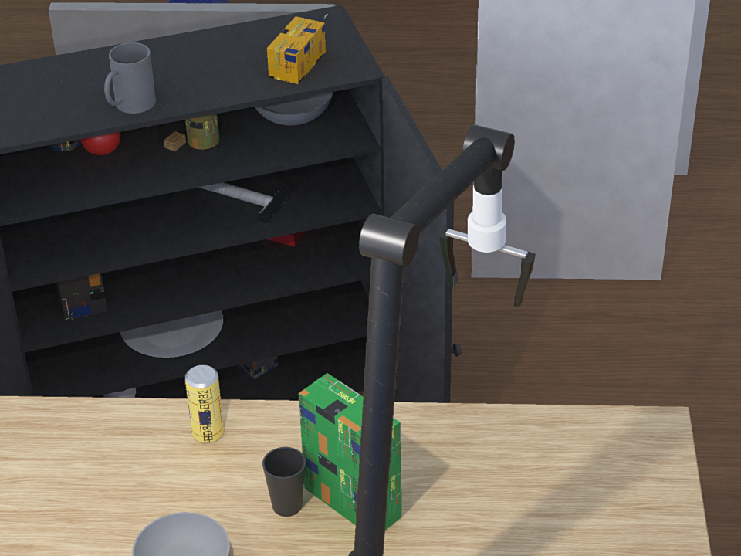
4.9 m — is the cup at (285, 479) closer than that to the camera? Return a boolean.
True
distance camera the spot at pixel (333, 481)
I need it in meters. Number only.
2.57
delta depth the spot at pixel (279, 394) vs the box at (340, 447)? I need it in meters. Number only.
1.31
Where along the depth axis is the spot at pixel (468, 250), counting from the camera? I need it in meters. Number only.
4.23
